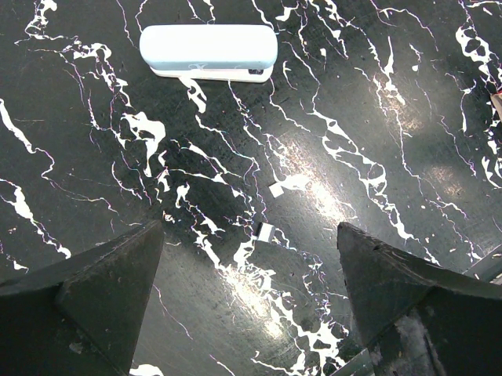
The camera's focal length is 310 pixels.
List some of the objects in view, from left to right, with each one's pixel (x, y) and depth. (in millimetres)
- light blue stapler: [247, 53], 224 mm
- small white cube: [266, 233], 282 mm
- small white cube: [276, 189], 281 mm

